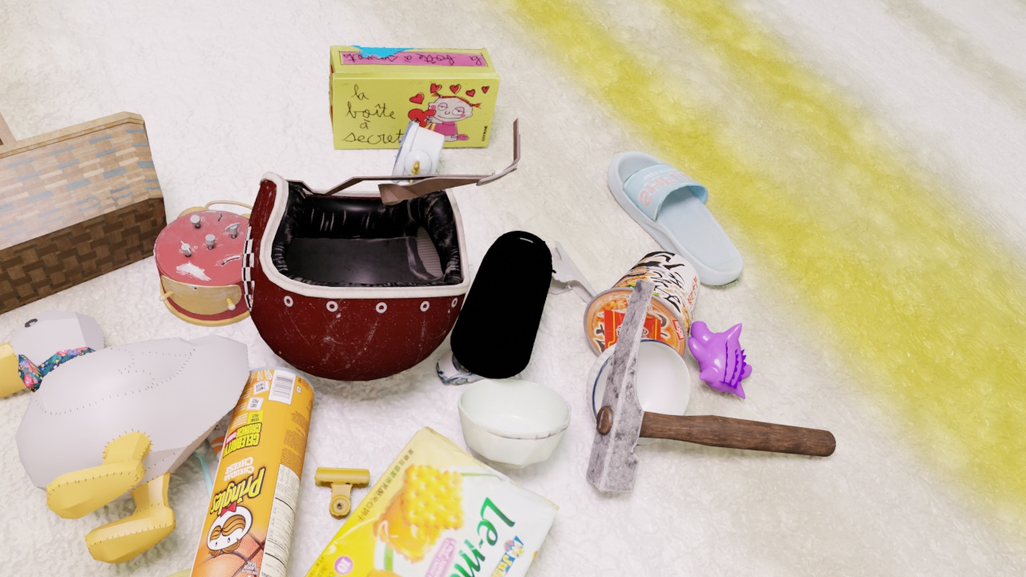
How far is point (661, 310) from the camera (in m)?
0.815
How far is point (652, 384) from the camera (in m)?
0.782
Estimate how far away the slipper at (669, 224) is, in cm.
101.4
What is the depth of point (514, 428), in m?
0.723
